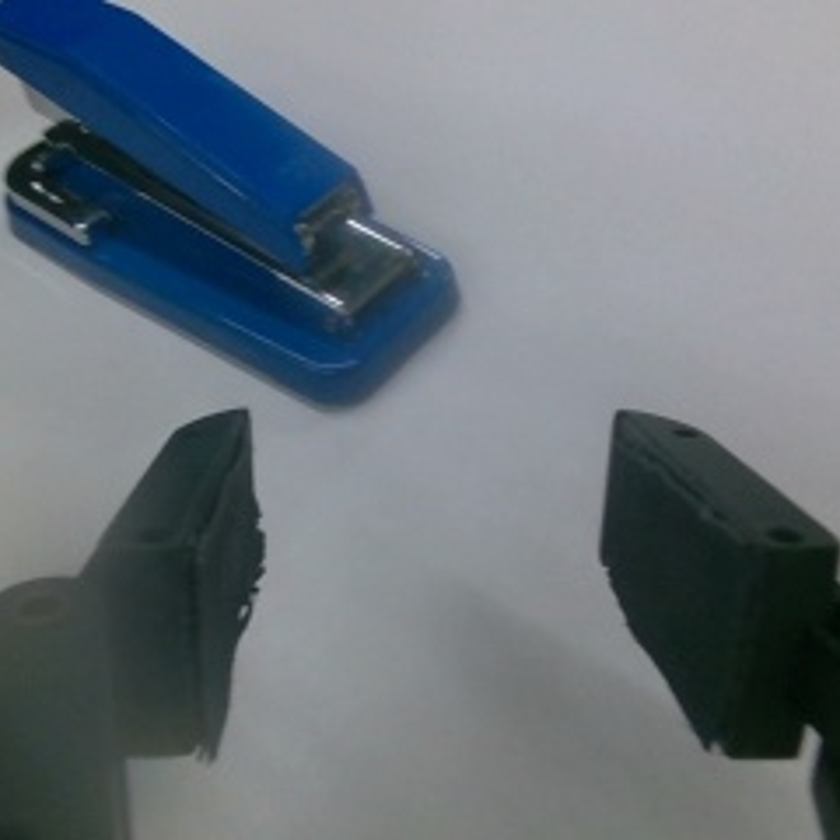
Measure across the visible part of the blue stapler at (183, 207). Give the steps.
Actual span ≈ 5.9 cm
Endpoints: (122, 295), (258, 100)
Span in pixels = √((258 - 122)² + (295 - 100)²) = 238 px
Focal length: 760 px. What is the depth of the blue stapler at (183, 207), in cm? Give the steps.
Distance = focal length × actual span / span in pixels = 760 × 5.9 / 238 = 18.8 cm
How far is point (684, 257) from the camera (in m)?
0.193
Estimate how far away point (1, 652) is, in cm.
6.2
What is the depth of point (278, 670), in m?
0.135
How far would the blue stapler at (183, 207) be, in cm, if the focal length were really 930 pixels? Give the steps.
Distance = focal length × actual span / span in pixels = 930 × 5.9 / 238 = 23.1 cm
